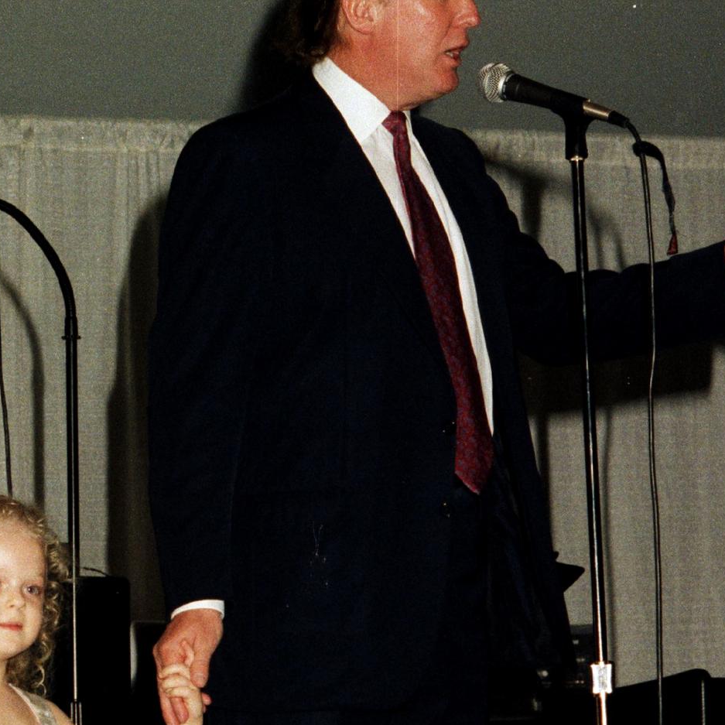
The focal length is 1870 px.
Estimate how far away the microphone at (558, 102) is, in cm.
203.9
